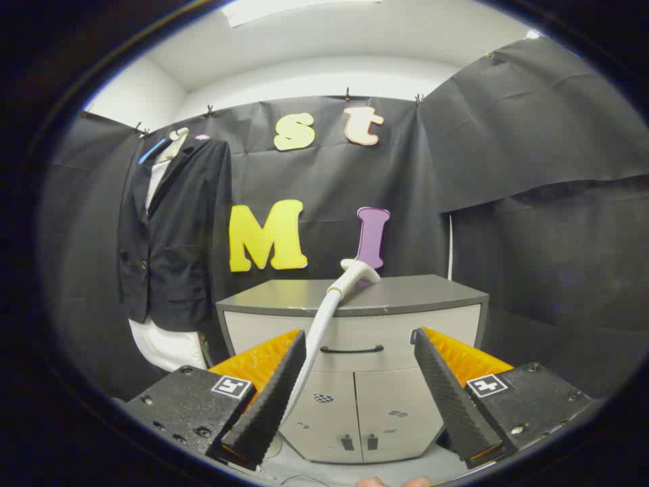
Looking at this photo, what's the depth of the surface at column 370, row 136?
(a) 91 centimeters (b) 42 centimeters
Answer:
a
Which is the closer of the two, the dark curved handle at column 351, row 350 or the surface at column 191, row 168?
(a) the dark curved handle at column 351, row 350 (b) the surface at column 191, row 168
Answer:
a
Is the surface at column 195, row 186 more distant from the camera than 80 centimeters?
(a) Yes (b) No
Answer:
b
Out of the surface at column 224, row 302 and the surface at column 376, row 283, which is closer in?
(a) the surface at column 224, row 302 (b) the surface at column 376, row 283
Answer:
a
Depth of the surface at column 282, row 239 from the viewer?
(a) 88 centimeters (b) 125 centimeters
Answer:
a
